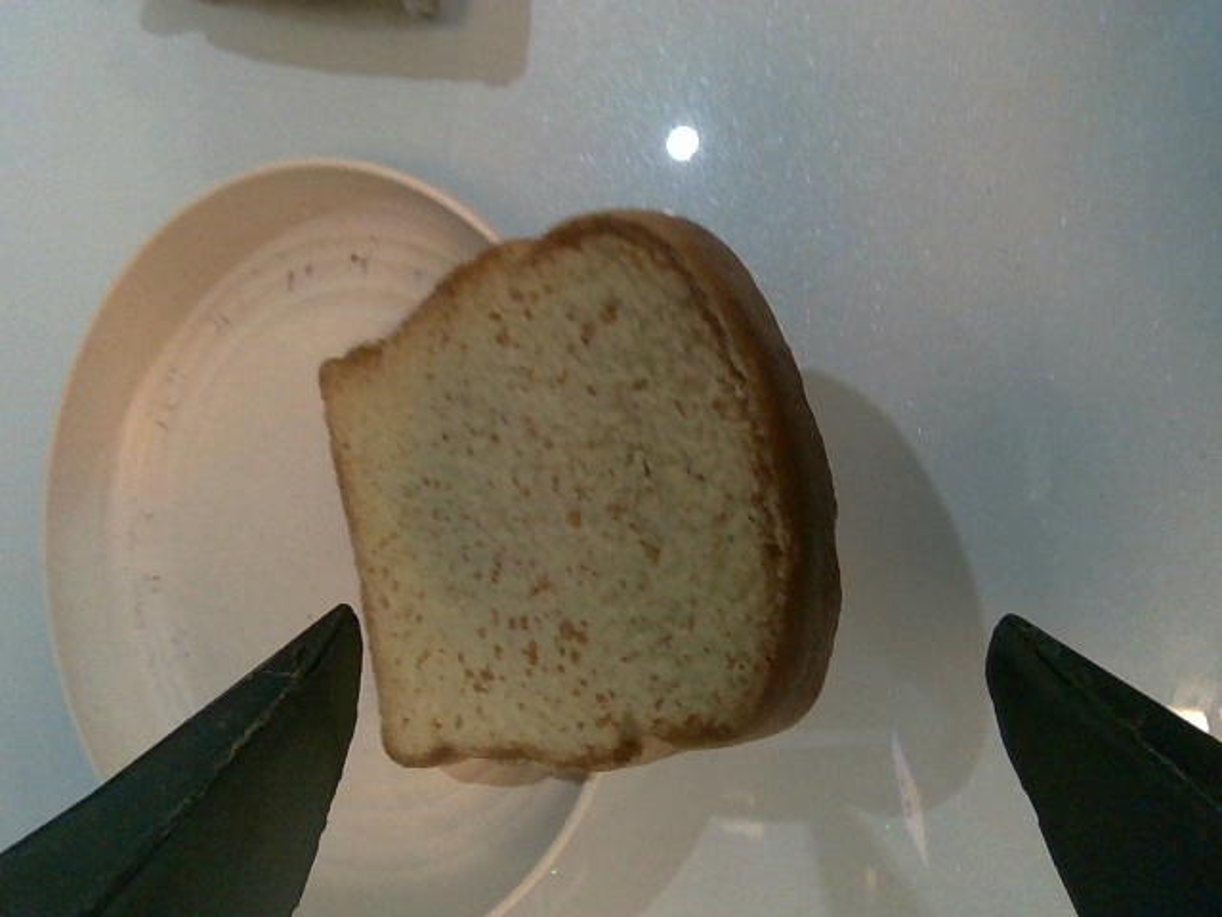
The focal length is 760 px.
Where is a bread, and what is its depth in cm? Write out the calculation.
Pixel: (579, 457)
Edges: (540, 239), (635, 761)
Span in pixels = sqrt((635 - 540)^2 + (761 - 239)^2) = 531 px
Actual span ≈ 9.9 cm
Distance = focal length * actual span / span in pixels = 760 * 9.9 / 531 = 14.2 cm
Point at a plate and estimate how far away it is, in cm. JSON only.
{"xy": [197, 533], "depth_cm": 26.1}
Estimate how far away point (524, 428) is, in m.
0.15
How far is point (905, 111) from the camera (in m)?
0.18
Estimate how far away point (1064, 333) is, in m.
0.16
